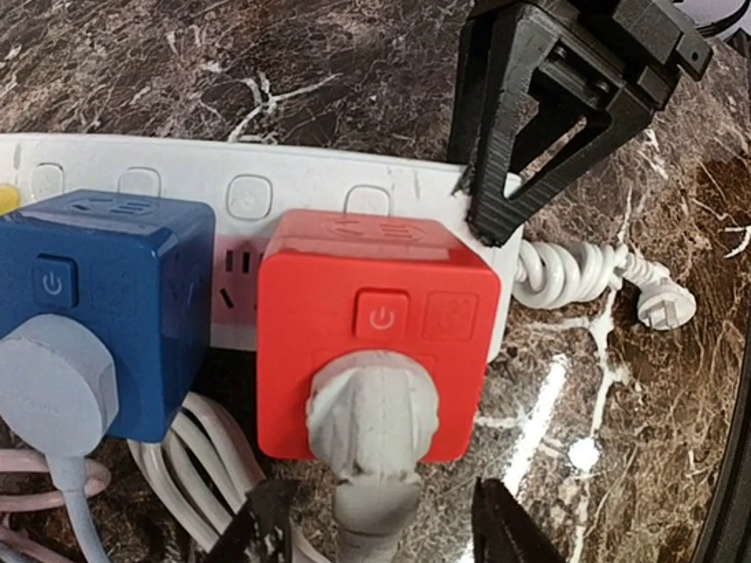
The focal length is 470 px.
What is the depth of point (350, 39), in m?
0.282
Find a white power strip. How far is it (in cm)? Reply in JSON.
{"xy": [250, 182], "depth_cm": 15.7}
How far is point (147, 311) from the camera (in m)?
0.105
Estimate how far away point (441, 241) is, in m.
0.135
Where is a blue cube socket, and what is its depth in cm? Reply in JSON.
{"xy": [113, 262], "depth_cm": 10.1}
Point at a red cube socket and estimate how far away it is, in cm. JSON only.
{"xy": [350, 282], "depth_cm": 10.8}
